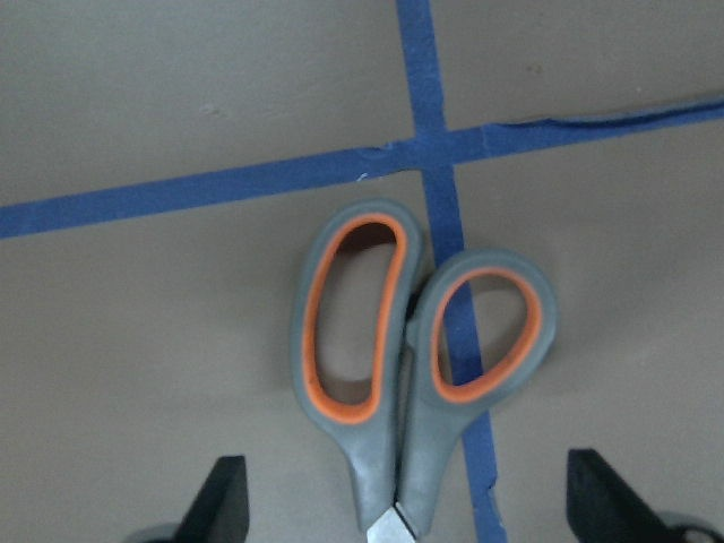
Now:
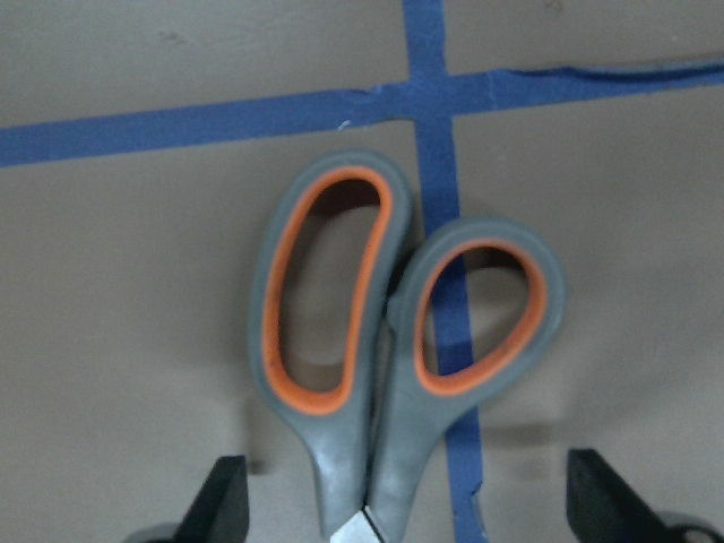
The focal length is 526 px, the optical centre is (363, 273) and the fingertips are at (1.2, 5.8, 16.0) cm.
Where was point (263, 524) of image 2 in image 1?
[306, 522]
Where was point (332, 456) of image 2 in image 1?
[365, 459]
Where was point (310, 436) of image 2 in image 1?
[346, 443]
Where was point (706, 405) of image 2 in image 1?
[689, 403]
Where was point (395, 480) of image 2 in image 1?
[421, 478]
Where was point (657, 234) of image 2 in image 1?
[634, 256]
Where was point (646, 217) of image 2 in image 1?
[623, 242]
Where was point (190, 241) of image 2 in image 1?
[237, 281]
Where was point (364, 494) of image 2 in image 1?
[395, 492]
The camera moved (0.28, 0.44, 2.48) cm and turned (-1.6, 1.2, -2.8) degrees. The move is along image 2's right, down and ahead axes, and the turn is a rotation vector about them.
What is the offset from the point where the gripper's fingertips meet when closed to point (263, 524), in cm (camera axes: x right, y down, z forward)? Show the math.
Same point in image 1: (306, 522)
Lens distortion: small
Without the rotation = (306, 522) rotated by (1.6, -1.2, 2.8) degrees = (284, 502)
Disparity in y = 502 - 524 = -22 px
Pixels from centre = 502 - 273 = 229 px
Depth = (focal length · move down - pixels from centre · move ahead) / disparity = (526 · 0.44 - 229 · 2.48) / (-22) = (231.44 - 567.92) / (-22) = -336.48 / (-22) = 15.3 cm
Right of the camera = (x - centre x) · depth / focal length = (263 - 363) · 15.3 / 526 = -2.9 cm
Down from the camera = (y - centre y) · depth / focal length = (524 - 273) · 15.3 / 526 = 7.3 cm
From the fingertips = (right, down, depth) - fingertips = (-2.9, 7.3, 15.3) - (1.2, 5.8, 16.0) = (-4.1, 1.5, -0.7) cm
If I closed now, would that point be between the fingertips? maybe
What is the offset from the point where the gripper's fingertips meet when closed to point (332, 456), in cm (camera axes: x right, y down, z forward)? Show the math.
Same point in image 1: (365, 459)
Lens distortion: small
Without the rotation = (365, 459) rotated by (1.6, -1.2, 2.8) degrees = (345, 442)
Disparity in y = 442 - 456 = -14 px
Pixels from centre = 442 - 273 = 169 px
Depth = (focal length · move down - pixels from centre · move ahead) / disparity = (526 · 0.44 - 169 · 2.48) / (-14) = (231.44 - 419.12) / (-14) = -187.68 / (-14) = 13.4 cm
Right of the camera = (x - centre x) · depth / focal length = (332 - 363) · 13.4 / 526 = -0.8 cm
Down from the camera = (y - centre y) · depth / focal length = (456 - 273) · 13.4 / 526 = 4.7 cm
From the fingertips = (right, down, depth) - fingertips = (-0.8, 4.7, 13.4) - (1.2, 5.8, 16.0) = (-2.0, -1.1, -2.6) cm
If I closed now, would that point be between the fingertips? maybe
